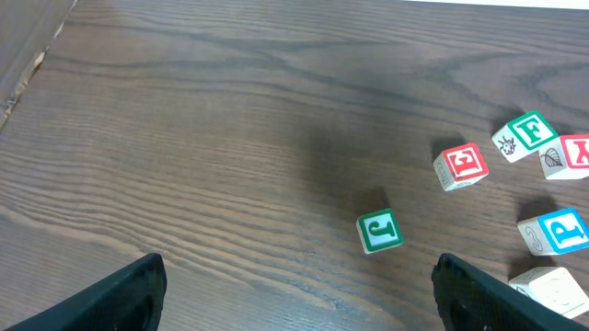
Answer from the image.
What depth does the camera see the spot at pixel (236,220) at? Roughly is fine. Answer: 30 cm
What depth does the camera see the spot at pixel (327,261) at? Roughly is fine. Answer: 27 cm
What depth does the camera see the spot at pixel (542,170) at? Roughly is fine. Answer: 27 cm
